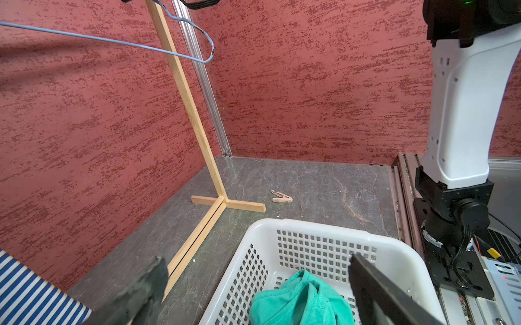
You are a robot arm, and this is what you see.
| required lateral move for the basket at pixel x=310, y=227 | right |
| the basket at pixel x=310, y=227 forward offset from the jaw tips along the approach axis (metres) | 0.18 |
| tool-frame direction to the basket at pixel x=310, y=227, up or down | down |
